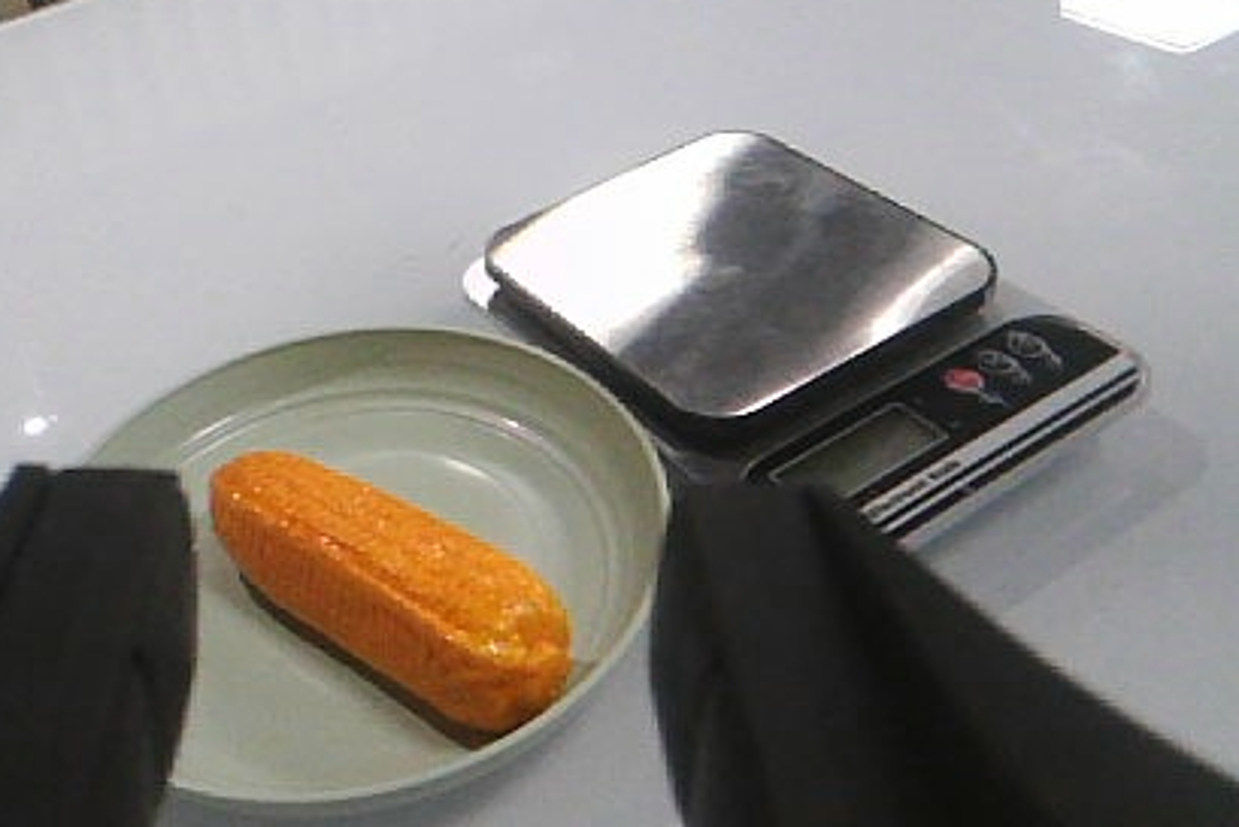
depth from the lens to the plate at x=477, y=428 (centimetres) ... 51.3
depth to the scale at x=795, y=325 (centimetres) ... 49.4
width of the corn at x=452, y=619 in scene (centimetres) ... 4.6
